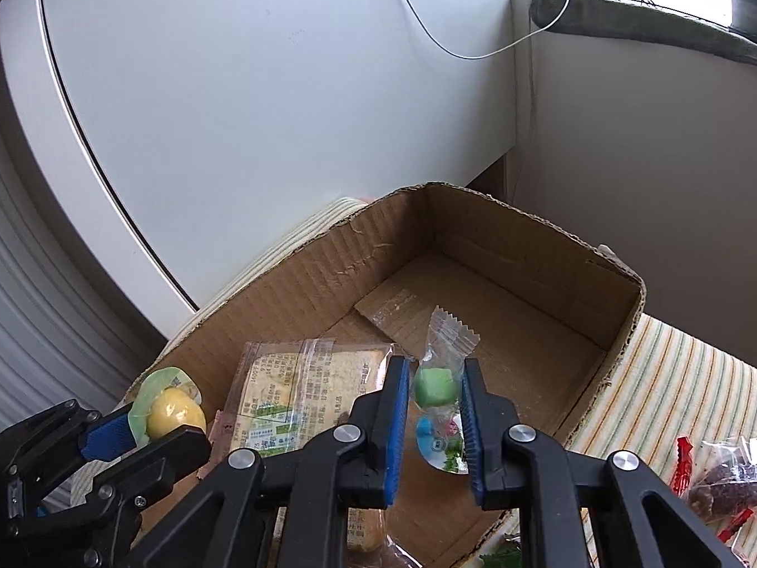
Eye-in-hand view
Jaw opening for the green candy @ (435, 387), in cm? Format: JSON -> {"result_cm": 1.4}
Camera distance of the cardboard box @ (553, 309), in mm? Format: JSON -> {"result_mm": 205}
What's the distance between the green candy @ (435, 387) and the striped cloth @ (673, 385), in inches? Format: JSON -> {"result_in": 6.4}
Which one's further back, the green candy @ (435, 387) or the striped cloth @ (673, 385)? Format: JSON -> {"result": "striped cloth"}
